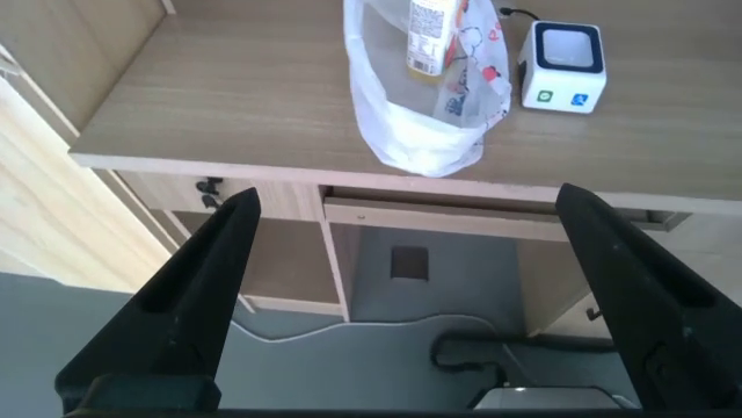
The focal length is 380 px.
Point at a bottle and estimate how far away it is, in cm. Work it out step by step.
Location: (429, 56)
Opposite edges: (409, 39), (456, 42)
Apparent size = √((456 - 409)² + (42 - 39)²) = 47 px
Real size ≈ 6.5 cm
Distance = focal length · real size / apparent size = 380 · 6.5 / 47 = 52.6 cm
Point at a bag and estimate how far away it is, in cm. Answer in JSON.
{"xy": [426, 122], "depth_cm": 38.5}
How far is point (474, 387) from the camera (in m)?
1.011
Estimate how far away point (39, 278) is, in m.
1.182
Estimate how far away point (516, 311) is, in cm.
111.2
